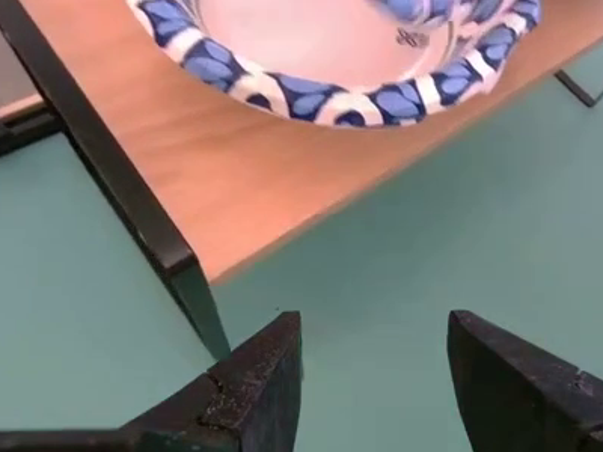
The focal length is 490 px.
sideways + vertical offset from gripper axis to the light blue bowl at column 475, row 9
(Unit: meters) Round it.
It's 0.06 m right and 0.08 m up.
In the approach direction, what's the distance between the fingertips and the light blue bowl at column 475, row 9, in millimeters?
Around 161 mm to go.
